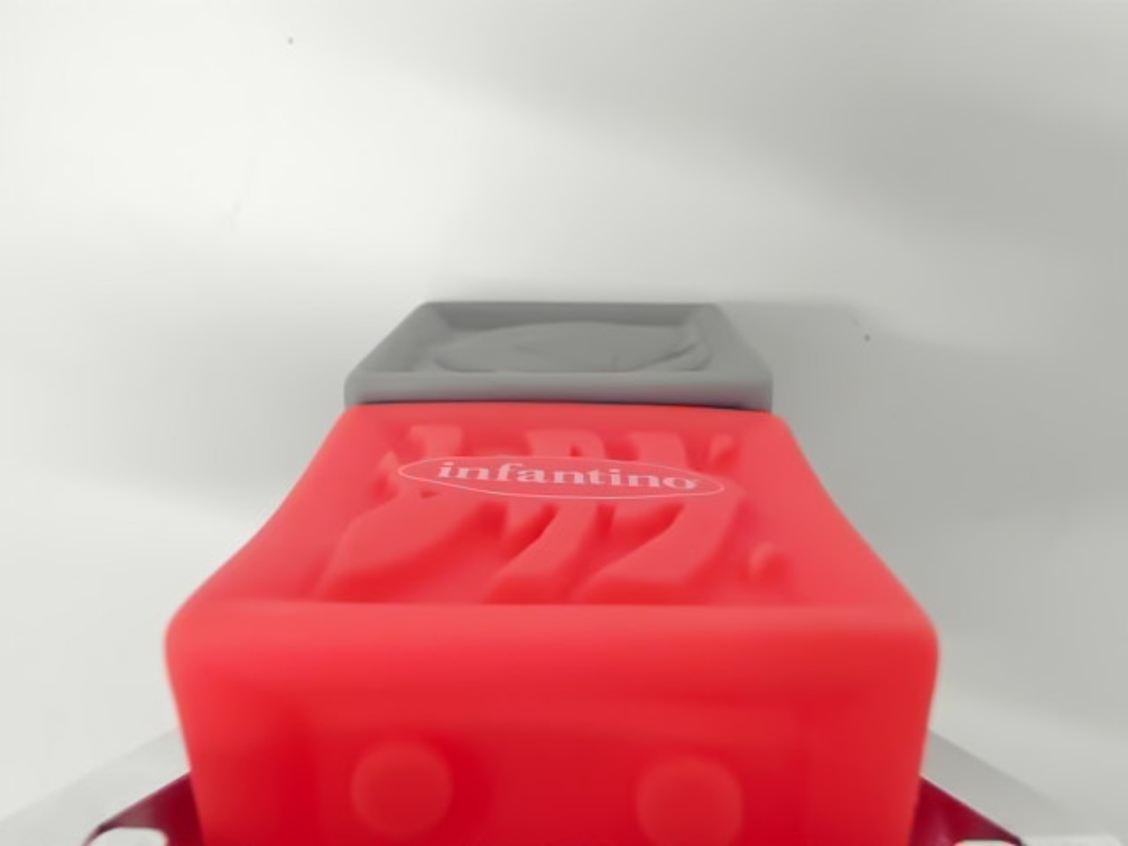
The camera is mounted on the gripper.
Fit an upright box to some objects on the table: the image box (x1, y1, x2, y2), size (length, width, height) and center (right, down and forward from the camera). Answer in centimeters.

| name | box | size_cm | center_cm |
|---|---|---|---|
| gray rubber block | [345, 301, 772, 411] | [5.4, 0.6, 5.3] | [0.2, -1.2, 13.7] |

